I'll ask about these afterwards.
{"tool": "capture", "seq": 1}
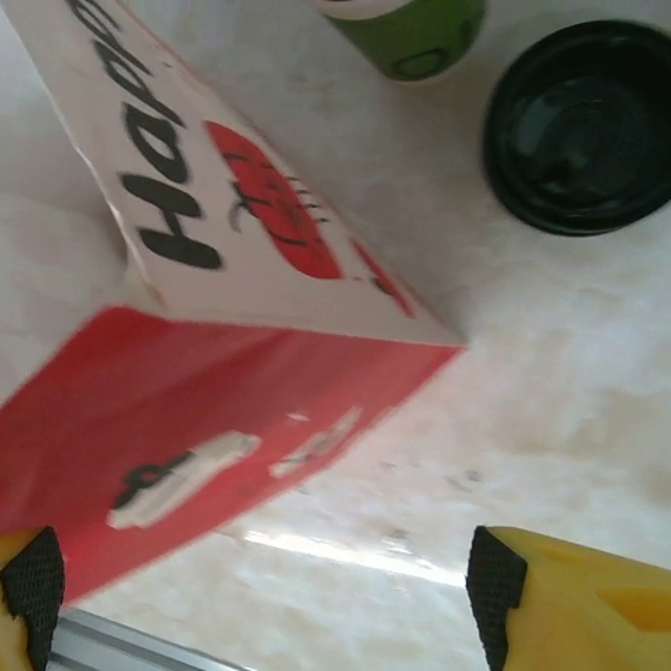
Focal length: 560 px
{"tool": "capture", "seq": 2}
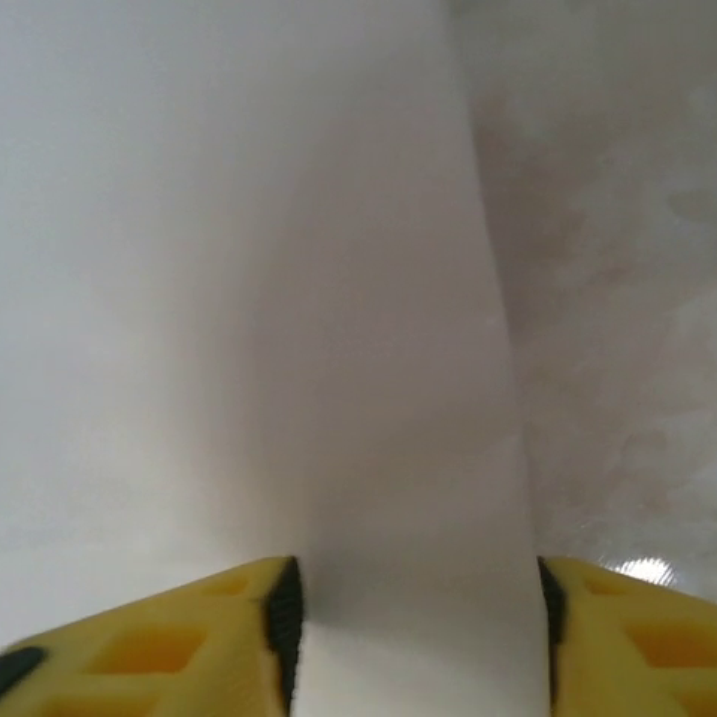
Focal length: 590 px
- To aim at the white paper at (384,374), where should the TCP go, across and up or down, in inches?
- left 0.3in, up 0.2in
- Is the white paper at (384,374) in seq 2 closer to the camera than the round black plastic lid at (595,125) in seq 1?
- yes
